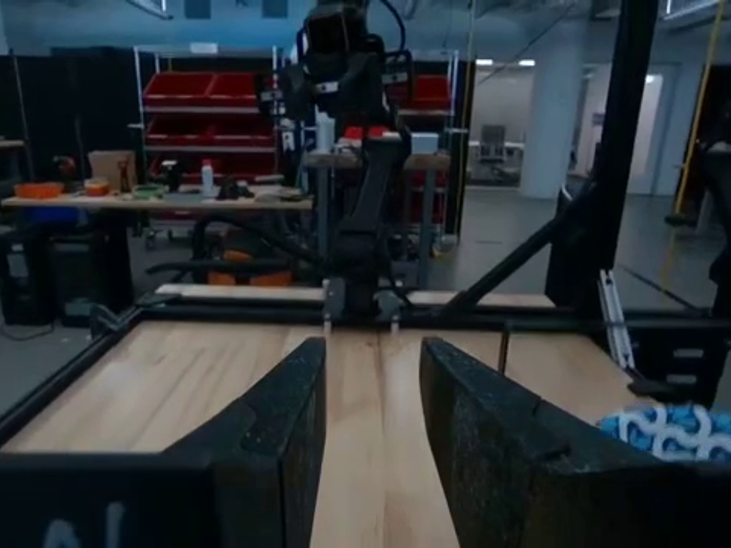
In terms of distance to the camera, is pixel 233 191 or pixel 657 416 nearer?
pixel 657 416

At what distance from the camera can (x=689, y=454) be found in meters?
0.349

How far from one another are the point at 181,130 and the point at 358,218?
3.425 m

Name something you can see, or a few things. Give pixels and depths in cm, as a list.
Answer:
- patterned plate (699,434): 35.0 cm

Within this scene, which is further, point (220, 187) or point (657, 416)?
point (220, 187)

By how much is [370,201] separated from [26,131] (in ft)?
13.122

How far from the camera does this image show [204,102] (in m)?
3.692

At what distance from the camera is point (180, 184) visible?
3365mm

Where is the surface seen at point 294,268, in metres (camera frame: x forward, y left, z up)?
(2.613, 0.382, 0.028)

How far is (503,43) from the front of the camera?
495.9cm

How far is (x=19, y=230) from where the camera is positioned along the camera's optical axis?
2.810m

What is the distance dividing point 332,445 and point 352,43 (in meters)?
0.439

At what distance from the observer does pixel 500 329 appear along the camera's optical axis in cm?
80.6

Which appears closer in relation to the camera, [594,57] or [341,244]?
[341,244]

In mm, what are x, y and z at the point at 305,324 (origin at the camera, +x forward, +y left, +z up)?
(797, 99, -83)

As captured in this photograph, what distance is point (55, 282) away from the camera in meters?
2.786

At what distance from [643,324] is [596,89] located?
5.226m

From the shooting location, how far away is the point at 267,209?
279.5 centimetres
